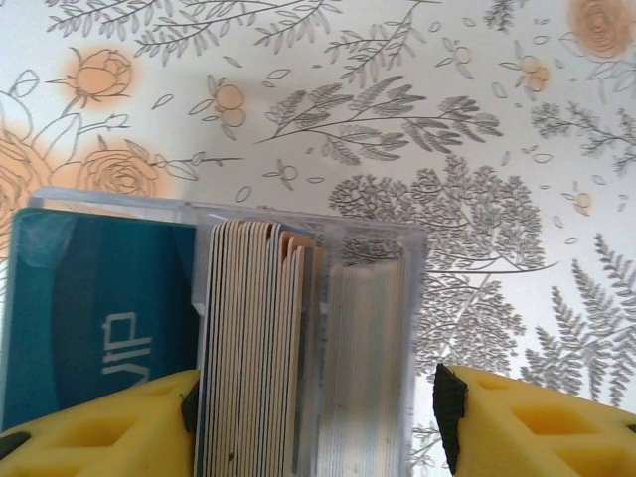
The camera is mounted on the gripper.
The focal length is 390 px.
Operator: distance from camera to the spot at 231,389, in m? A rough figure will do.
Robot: 0.08
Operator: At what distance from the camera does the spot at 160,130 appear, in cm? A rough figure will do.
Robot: 14
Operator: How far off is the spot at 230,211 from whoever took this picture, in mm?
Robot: 149
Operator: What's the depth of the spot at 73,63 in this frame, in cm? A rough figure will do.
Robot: 14
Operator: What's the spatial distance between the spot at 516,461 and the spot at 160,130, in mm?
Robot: 144
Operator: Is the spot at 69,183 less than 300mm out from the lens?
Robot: yep
